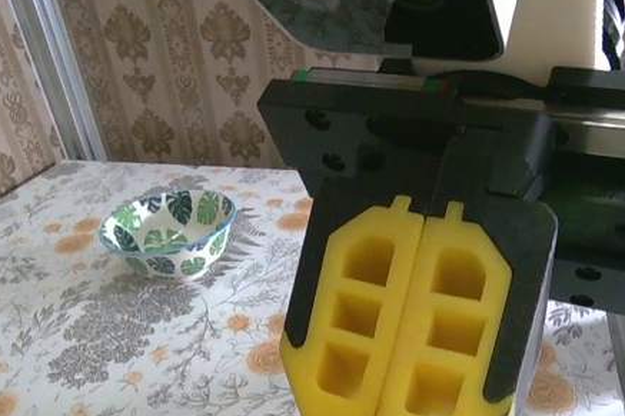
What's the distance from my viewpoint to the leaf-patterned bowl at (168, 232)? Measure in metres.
Looks like 0.560 metres.
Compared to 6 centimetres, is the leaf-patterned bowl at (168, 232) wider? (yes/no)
yes
